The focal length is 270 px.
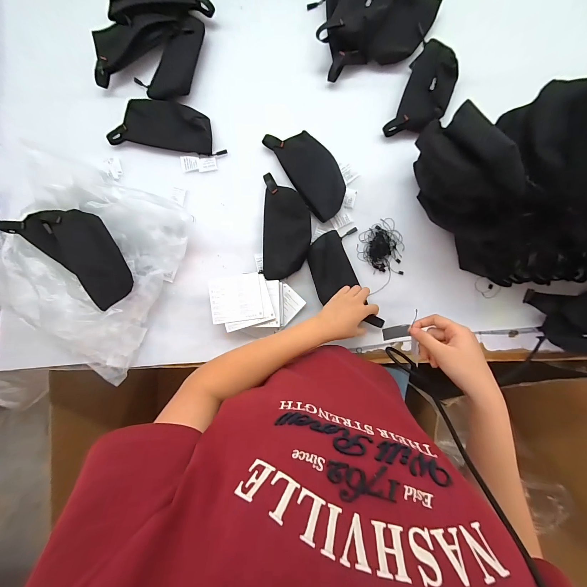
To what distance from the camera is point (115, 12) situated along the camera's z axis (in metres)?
0.58

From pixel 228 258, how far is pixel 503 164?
1.591 ft

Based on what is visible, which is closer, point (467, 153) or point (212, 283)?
point (467, 153)

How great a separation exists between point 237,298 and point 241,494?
14.85 inches

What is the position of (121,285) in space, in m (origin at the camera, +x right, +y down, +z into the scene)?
(-0.337, -0.016, 0.525)

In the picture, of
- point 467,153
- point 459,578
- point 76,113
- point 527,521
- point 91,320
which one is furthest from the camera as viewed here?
point 76,113

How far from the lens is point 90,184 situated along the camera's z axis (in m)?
0.56

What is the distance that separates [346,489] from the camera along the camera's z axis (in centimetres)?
19.8

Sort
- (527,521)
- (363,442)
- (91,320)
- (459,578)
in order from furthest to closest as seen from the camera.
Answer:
(91,320) → (527,521) → (363,442) → (459,578)

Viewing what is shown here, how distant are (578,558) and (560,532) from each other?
0.07m

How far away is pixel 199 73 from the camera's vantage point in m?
0.60

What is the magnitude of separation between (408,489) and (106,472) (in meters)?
0.24

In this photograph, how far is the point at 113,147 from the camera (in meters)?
0.60

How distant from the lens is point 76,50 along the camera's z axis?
0.58 metres

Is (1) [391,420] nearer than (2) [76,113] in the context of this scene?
Yes

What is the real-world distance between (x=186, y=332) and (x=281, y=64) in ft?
2.05

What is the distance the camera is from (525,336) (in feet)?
1.83

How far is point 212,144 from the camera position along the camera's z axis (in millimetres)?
589

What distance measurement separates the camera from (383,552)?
17.4 centimetres

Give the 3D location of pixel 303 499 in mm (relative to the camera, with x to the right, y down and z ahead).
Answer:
(7, 143, 187)

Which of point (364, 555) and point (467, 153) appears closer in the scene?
point (364, 555)

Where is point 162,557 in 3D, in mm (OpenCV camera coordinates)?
(-76, 153, 156)

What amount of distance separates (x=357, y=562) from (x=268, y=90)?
75.5 centimetres
